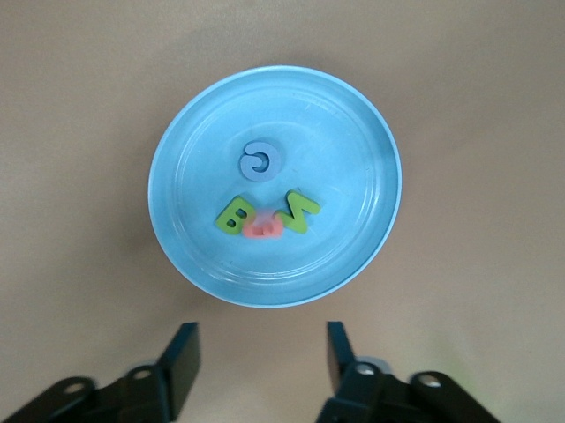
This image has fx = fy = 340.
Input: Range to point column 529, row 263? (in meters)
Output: 0.366
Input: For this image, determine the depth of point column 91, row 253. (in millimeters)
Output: 280
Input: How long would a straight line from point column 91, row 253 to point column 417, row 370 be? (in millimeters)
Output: 371
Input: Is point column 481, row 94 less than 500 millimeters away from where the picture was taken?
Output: Yep.
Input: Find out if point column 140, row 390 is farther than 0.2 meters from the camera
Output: Nope.
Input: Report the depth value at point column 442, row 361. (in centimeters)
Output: 40.2
